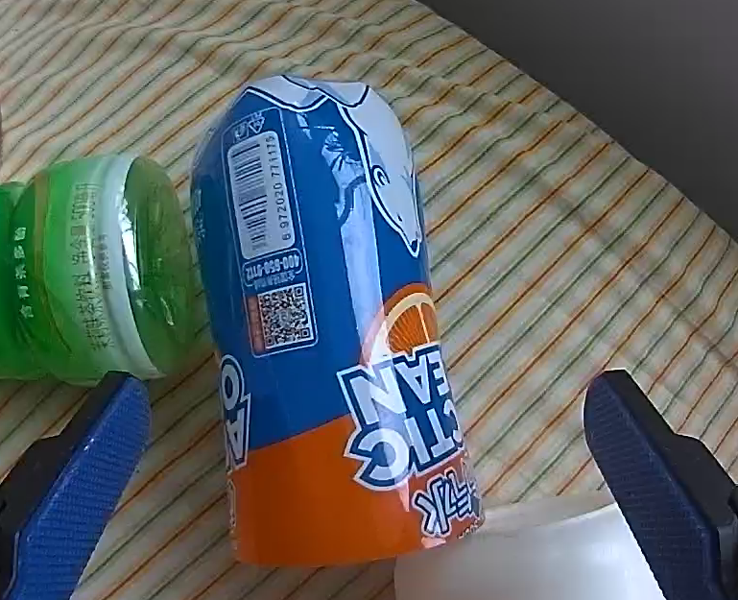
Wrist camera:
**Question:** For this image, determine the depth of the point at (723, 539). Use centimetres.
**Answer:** 6.6 centimeters.

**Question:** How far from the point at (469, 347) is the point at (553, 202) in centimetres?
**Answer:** 6.4 centimeters.

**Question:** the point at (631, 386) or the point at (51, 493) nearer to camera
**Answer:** The point at (51, 493).

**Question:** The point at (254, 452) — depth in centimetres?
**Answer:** 12.9 centimeters.

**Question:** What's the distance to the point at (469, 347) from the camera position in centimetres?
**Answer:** 19.3 centimeters.

